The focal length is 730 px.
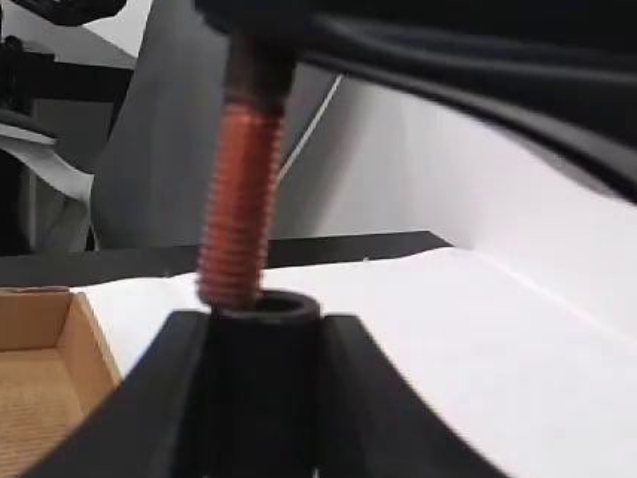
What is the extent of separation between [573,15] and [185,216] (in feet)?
3.148

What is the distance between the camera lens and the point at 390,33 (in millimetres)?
79

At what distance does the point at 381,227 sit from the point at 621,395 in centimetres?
39.5

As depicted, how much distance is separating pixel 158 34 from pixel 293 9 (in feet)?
3.756

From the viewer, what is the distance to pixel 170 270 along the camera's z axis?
0.621 metres

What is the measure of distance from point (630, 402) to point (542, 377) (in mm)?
66

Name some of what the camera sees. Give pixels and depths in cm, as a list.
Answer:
- bolt (238, 203): 9.6 cm

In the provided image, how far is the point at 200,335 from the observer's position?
0.345 ft

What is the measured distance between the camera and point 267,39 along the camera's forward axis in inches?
3.27

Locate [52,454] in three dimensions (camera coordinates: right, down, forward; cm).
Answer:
(-2.7, 2.2, 7.6)

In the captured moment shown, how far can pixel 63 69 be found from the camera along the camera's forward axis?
128.3 cm

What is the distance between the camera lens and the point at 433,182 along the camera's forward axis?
2.904ft

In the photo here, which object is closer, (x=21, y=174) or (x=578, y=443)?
(x=578, y=443)

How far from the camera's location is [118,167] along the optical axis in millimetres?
1174

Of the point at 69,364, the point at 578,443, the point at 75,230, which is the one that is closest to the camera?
the point at 69,364

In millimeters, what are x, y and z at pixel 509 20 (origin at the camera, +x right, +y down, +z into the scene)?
(21, -24, 80)

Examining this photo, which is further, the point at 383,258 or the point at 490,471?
the point at 383,258

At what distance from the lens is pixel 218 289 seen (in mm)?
103
